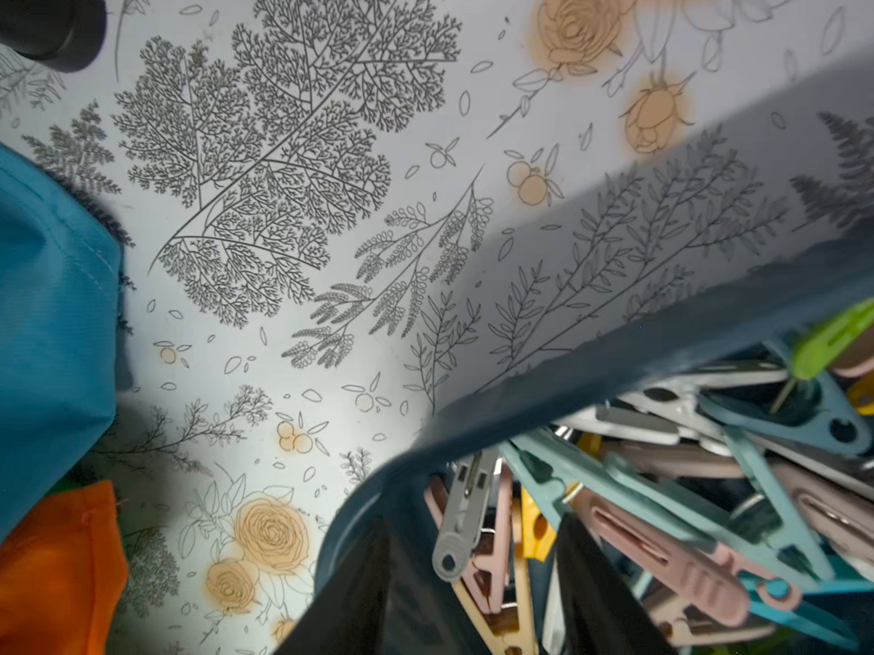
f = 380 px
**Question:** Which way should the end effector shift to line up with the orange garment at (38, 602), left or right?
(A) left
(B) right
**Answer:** A

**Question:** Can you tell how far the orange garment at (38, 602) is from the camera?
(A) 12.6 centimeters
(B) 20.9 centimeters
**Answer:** A

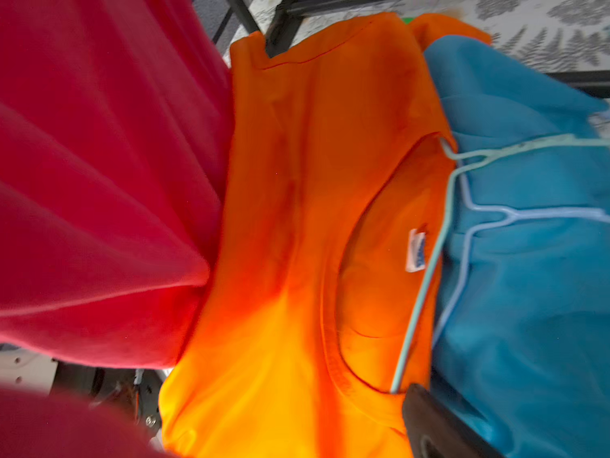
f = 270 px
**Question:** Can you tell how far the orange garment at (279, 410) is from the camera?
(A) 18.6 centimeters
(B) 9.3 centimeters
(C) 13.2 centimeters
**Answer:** A

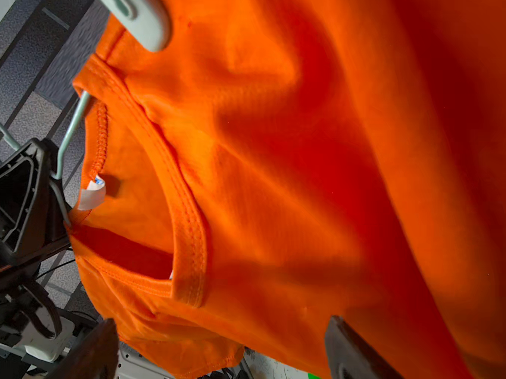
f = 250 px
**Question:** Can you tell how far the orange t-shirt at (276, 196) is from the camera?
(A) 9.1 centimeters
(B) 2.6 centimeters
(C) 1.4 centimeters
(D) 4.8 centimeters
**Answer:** A

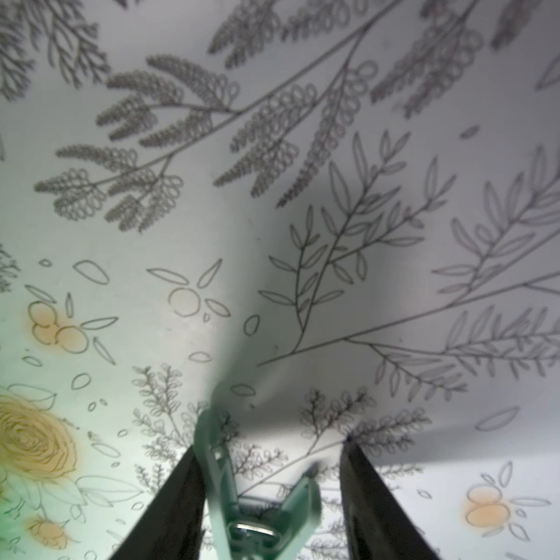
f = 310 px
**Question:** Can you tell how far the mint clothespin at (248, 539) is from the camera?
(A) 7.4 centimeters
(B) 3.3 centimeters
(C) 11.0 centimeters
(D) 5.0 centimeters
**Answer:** C

